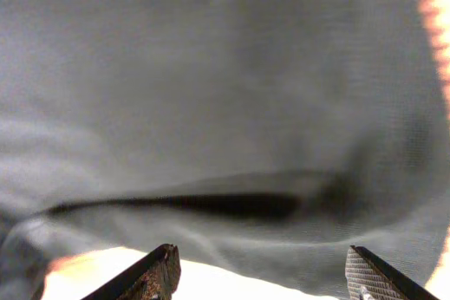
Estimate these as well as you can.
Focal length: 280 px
Q: how far is the cloth at (212, 113) off the gripper centerline, left or right? [cm]
A: left: 2.0
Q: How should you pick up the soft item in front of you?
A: Pinch a raised fold or edge gently.
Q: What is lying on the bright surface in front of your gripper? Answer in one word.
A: Cloth
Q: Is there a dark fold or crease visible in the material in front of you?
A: Yes, there is.
Q: How far forward is the cloth at (212, 113), measured from the fingertips along where the gripper points? [cm]
A: 3.8
